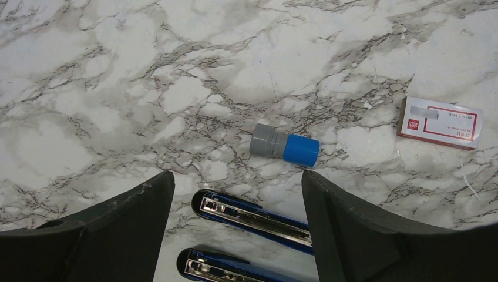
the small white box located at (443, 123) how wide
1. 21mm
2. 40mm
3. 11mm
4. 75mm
2.

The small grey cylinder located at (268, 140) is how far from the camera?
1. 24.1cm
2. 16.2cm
1.

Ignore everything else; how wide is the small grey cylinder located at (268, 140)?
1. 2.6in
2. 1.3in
2.

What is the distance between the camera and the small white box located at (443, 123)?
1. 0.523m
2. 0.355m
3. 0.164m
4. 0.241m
4.

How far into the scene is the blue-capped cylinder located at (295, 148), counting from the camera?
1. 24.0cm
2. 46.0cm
1.

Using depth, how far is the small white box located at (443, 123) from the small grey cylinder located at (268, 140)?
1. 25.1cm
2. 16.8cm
2.

